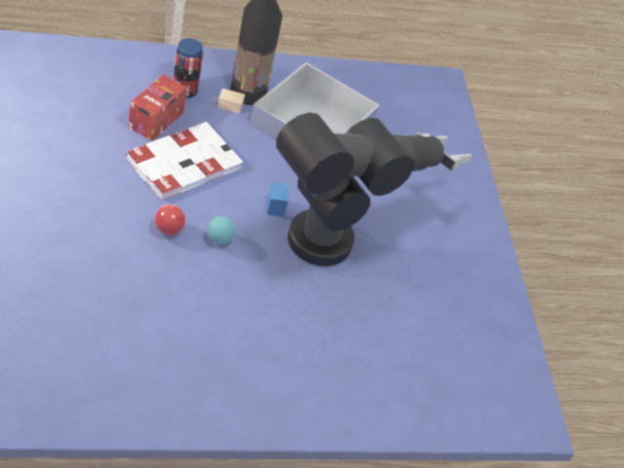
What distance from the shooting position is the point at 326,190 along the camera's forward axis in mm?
2042

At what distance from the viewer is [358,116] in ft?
8.435

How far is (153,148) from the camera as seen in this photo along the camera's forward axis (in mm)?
2349

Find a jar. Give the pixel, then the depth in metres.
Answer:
(188, 64), 2.424 metres

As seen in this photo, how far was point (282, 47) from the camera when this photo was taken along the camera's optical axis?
418.1 cm

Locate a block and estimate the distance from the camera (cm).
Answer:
(278, 199), 227.3 cm

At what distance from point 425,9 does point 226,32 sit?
896 millimetres

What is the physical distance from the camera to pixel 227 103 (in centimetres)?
249.1

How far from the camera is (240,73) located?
2473mm

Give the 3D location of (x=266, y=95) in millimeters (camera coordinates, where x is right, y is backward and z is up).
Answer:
(-104, -2469, 318)

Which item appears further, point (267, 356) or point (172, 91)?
point (172, 91)

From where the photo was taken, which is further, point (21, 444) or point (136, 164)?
point (136, 164)

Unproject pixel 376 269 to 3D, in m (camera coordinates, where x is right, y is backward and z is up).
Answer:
(0.136, -2.261, -0.075)

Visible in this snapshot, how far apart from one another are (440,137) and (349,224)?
0.296 meters

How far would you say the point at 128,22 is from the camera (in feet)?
13.469

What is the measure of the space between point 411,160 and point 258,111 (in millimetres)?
493

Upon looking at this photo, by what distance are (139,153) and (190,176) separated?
124 mm

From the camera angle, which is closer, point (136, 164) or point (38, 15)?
point (136, 164)

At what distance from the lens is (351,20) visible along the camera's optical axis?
14.365ft
